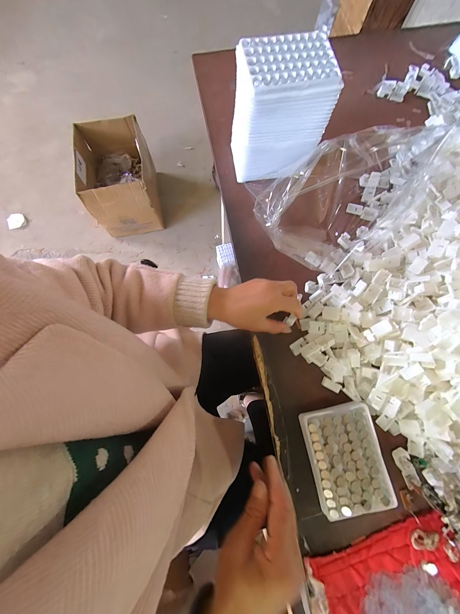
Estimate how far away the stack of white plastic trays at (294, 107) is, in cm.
38.8
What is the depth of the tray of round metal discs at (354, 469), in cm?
33.2
